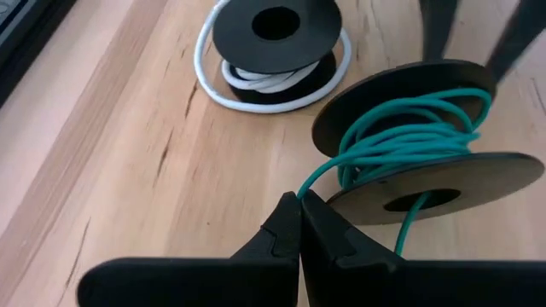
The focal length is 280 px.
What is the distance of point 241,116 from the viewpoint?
0.526 ft

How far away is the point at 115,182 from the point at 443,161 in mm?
152

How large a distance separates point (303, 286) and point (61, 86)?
19.7 cm

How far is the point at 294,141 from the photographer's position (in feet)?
0.491

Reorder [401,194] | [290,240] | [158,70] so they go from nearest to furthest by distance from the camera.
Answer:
[290,240] → [401,194] → [158,70]

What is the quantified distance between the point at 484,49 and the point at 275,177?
0.149 metres

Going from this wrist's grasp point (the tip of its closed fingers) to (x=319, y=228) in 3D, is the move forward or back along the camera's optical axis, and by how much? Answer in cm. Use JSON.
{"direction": "back", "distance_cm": 3.7}

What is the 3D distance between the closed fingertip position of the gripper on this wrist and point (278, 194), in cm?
2.9

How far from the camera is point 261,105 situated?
0.156 metres

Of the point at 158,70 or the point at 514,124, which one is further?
the point at 158,70

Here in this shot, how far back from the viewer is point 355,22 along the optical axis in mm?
186

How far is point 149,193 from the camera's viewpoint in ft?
0.472

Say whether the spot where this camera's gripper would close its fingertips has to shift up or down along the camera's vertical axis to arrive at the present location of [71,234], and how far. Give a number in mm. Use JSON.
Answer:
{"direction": "down", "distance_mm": 20}

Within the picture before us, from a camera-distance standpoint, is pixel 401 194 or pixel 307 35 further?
pixel 307 35

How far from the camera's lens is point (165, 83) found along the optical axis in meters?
0.176

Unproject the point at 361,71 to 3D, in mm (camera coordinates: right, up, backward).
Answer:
(52, 51, -167)

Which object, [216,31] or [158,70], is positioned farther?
[158,70]

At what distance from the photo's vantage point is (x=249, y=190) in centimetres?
14.0

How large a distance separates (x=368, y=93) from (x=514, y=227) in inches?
3.62

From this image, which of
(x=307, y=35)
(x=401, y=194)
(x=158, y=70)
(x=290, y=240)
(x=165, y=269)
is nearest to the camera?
(x=165, y=269)

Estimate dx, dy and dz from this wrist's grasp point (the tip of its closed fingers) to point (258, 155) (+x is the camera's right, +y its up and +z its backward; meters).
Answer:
(-0.019, 0.019, -0.038)

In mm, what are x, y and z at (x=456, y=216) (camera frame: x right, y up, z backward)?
(83, -28, -125)

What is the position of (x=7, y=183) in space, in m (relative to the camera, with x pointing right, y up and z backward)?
(-0.150, -0.016, -0.153)

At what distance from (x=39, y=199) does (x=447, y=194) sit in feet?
0.643

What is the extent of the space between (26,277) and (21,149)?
77mm

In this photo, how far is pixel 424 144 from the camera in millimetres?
93

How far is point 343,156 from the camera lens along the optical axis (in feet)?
0.330
